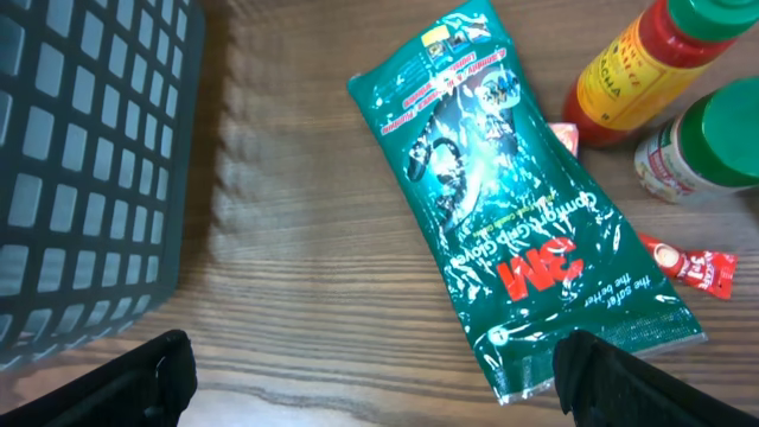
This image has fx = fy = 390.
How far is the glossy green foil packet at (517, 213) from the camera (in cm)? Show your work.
Actual size ≈ 12.8 cm
Edge pixels: (437, 266), (584, 171)
Size in pixels = √((584 - 437)² + (266 - 171)²) = 175 px
Distance = focal length × actual size / size in pixels = 390 × 12.8 / 175 = 28.5 cm
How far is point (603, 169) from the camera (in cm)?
32.0
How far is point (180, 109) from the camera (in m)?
0.342
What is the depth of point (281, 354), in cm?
33.2
